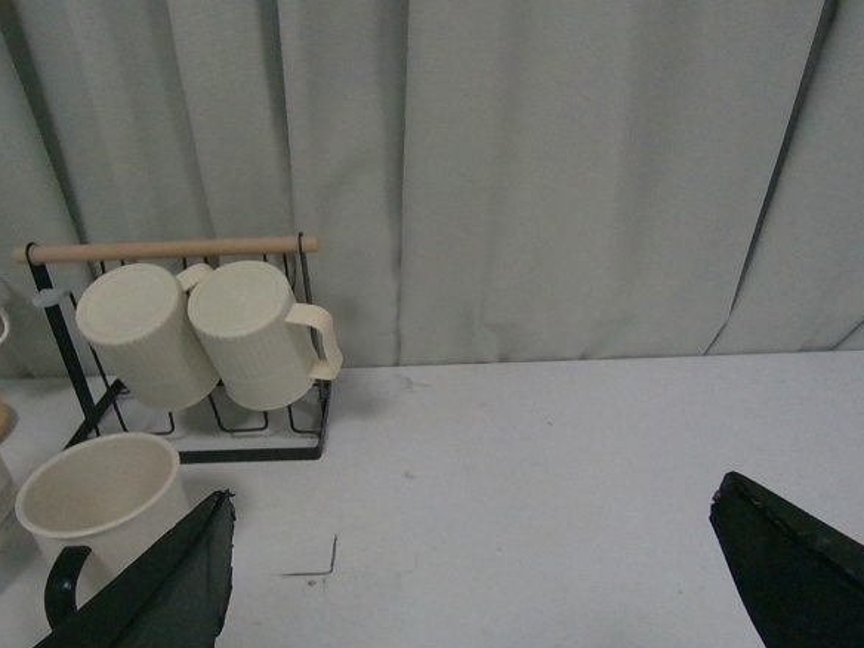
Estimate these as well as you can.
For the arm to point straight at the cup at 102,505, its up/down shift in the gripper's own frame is 21.7 centimeters down.
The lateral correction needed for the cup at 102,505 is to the left.
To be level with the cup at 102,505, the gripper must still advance 22.3 centimeters.
